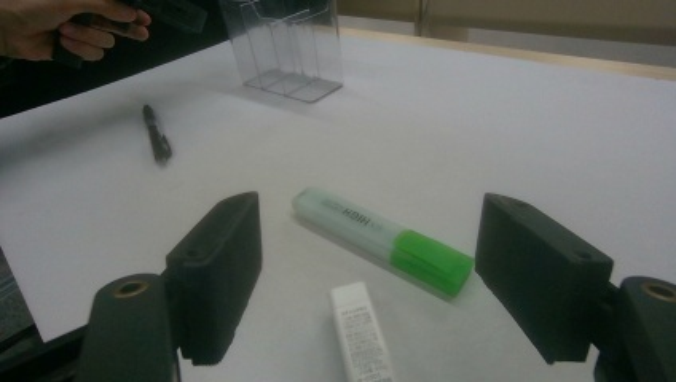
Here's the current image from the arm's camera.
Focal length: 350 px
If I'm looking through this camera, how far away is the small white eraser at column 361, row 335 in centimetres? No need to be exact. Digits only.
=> 15
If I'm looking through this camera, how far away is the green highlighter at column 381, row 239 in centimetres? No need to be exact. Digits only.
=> 20
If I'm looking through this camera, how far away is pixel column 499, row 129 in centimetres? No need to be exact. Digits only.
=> 30
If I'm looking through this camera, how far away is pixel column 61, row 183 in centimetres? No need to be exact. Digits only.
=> 31
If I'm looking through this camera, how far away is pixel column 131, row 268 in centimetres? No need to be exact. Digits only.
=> 22
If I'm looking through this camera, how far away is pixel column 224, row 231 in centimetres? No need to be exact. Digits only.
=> 8
